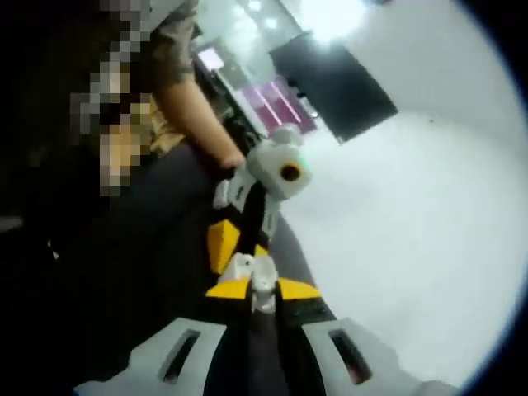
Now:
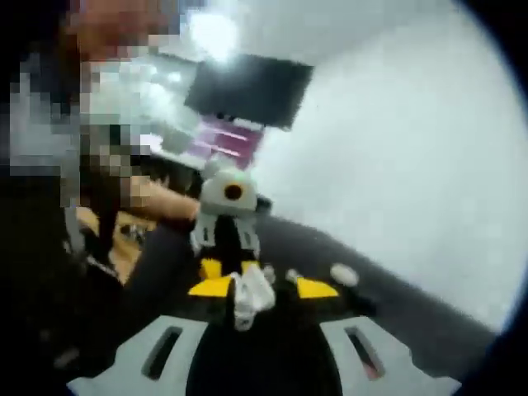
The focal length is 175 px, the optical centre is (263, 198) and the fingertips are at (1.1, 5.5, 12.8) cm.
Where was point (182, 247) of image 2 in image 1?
[201, 184]
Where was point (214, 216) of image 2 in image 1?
[254, 180]
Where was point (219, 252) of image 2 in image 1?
[241, 221]
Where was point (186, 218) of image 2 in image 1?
[216, 156]
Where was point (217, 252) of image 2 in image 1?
[240, 220]
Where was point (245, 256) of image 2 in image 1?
[261, 240]
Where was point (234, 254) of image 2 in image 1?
[253, 231]
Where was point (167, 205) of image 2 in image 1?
[202, 127]
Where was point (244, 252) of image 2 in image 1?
[262, 234]
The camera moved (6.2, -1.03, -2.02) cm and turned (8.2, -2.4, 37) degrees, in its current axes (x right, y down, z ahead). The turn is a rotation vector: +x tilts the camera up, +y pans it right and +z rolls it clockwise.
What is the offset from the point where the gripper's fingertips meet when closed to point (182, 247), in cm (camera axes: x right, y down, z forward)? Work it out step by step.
Same point in image 1: (201, 184)
Lens distortion: too large to triangulate
Estimated depth ≈ 23.6 cm
Right of the camera ≈ -12.2 cm
Down from the camera ≈ 7.4 cm
From the fingertips = (right, down, depth) - fingertips = (-12.2, 7.4, 23.6) - (1.1, 5.5, 12.8) = (-13.3, 1.9, 10.8) cm
Would closing now pinch that exact spot? no
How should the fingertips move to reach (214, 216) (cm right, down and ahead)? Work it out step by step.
Same point in image 1: (254, 180)
Lens distortion: small
Corrected for the turn = (254, 180) rotated by (-8.2, 2.4, -37) degrees = (260, 210)
Shift in x = 260 - 214 = 46 px
Pixels from centre = 260 - 263 = -3 px
Depth = (focal length × move right - pixels from centre × move ahead) / shift = (175 × 6.2 - (-3) × (-2.02)) / 46 = (1085 - 6.06) / 46 = 1078.94 / 46 = 23.5 cm
Right of the camera ≈ -6.9 cm
Down from the camera ≈ 2.5 cm
From the fingertips = (right, down, depth) - fingertips = (-6.9, 2.5, 23.5) - (1.1, 5.5, 12.8) = (-8.0, -3.0, 10.7) cm
Would closing now pinch that exact spot? no
